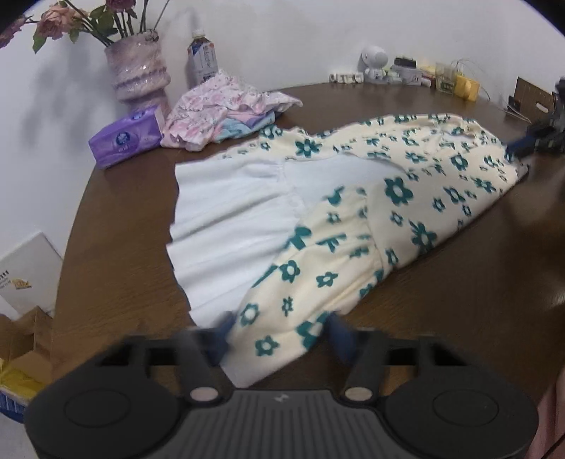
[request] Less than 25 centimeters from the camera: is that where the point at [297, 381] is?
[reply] Yes
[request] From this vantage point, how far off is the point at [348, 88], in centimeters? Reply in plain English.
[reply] From the lens, the point at [348, 88] is about 60.9 centimeters away.
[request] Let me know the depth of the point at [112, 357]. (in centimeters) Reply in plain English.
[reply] The depth of the point at [112, 357] is 7.2 centimeters.
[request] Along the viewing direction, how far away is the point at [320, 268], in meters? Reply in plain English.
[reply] The camera sees the point at [320, 268] at a depth of 0.181 meters.
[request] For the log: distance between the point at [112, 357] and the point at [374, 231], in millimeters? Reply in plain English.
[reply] Measured point to point, the point at [112, 357] and the point at [374, 231] are 185 millimeters apart.
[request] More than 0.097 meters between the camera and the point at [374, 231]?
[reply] Yes
